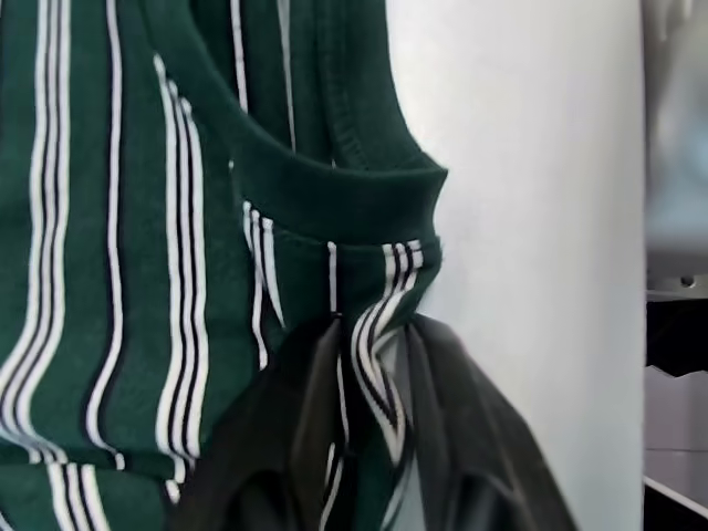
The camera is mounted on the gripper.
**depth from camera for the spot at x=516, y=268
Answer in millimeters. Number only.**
104

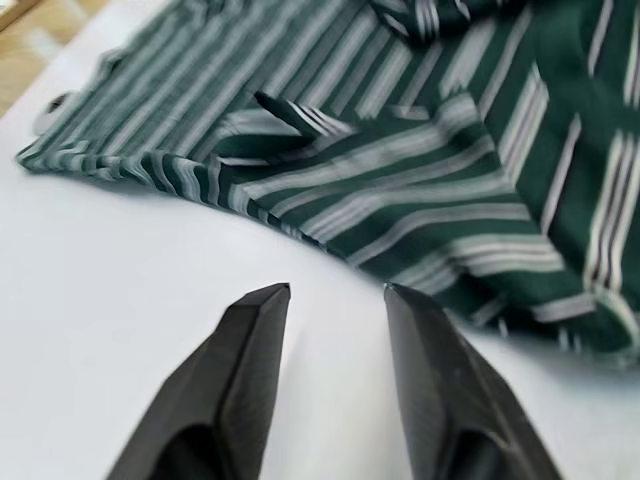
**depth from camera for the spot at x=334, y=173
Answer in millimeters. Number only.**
165

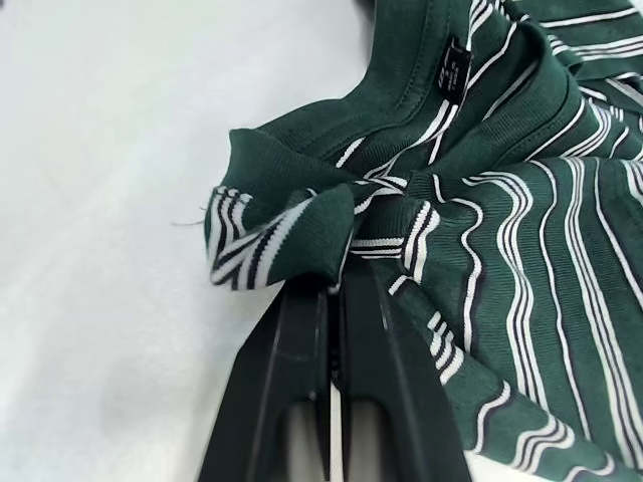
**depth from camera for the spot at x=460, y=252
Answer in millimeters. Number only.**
111

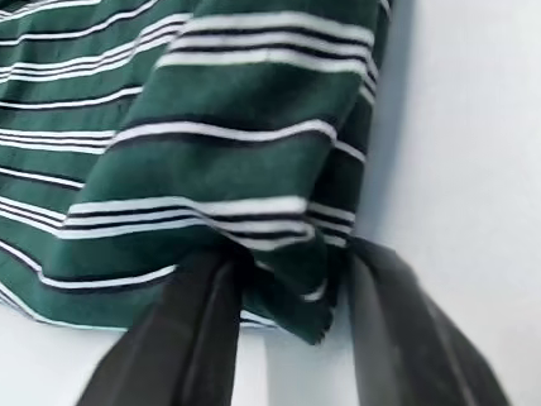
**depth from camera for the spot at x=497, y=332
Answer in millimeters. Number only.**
82

